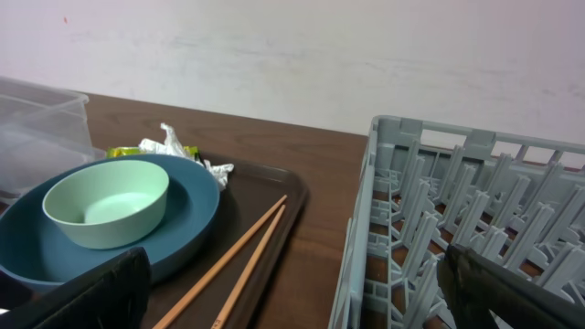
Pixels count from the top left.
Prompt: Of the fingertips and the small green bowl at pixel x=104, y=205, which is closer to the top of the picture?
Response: The small green bowl at pixel x=104, y=205 is nearer the top of the picture than the fingertips.

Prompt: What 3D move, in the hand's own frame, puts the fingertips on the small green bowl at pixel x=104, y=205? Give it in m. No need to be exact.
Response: It's 0.22 meters left, 0.12 meters down and 0.23 meters forward.

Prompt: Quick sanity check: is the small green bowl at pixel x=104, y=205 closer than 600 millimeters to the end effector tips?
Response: Yes.

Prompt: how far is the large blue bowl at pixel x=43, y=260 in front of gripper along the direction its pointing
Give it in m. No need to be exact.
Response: 0.14 meters forward.

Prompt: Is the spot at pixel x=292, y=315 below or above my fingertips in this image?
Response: In the image, the spot at pixel x=292, y=315 is below the fingertips.

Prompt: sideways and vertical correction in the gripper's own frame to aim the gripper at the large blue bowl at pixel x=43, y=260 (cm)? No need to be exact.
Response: The sideways and vertical offset from the gripper's axis to the large blue bowl at pixel x=43, y=260 is 23 centimeters left and 13 centimeters down.

